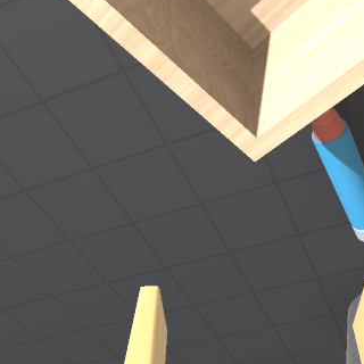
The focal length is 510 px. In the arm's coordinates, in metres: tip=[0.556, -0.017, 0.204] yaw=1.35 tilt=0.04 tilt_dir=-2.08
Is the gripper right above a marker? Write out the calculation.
Marker: at (348, 175)
Where the gripper would land: (251, 83)
Offset right in the image ≈ 0.047 m
Offset up in the image ≈ -0.040 m
Image right, in the arm's axes = (cos(yaw), sin(yaw)) = (cos(1.35), sin(1.35)) = (0.219, 0.976)
Image up, in the arm's axes = (-sin(yaw), cos(yaw)) = (-0.976, 0.219)
Move = offset right × image right + offset up × image up = 0.047 × (0.219, 0.976) + (-0.040) × (-0.976, 0.219) = (0.049, 0.037) m
Target = tip + move = (0.556, -0.017) + (0.049, 0.037) = (0.605, 0.020) m
Distance to move = √(0.049² + 0.037²) = 0.061 m
Lined up (within 0.02 m)? 0.061 ≥ 0.02, so no
